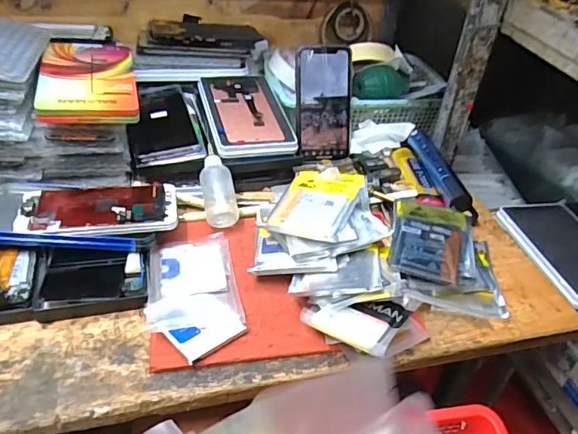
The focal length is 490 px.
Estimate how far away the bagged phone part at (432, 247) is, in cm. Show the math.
Edge pixels: (390, 244), (473, 244)
Actual size across the line of sight ~ 9.0 cm
Size in pixels = 473 - 390 = 83 px
Distance = focal length * actual size / size in pixels = 490 * 9.0 / 83 = 53.1 cm
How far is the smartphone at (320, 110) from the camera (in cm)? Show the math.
Edge pixels: (323, 46), (323, 159)
Actual size across the line of sight ~ 15.3 cm
Size in pixels = 159 - 46 = 113 px
Distance = focal length * actual size / size in pixels = 490 * 15.3 / 113 = 66.3 cm
